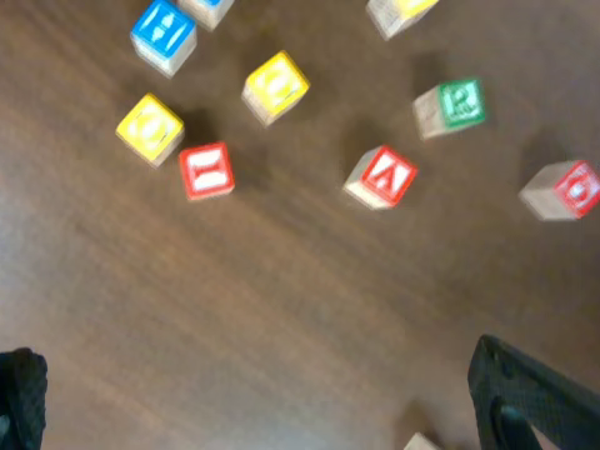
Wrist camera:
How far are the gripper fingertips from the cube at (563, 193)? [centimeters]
Roughly 29.5 cm.
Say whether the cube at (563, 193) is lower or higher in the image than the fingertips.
Higher.
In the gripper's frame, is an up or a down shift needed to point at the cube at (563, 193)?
Down.
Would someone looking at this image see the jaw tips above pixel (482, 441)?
Yes.
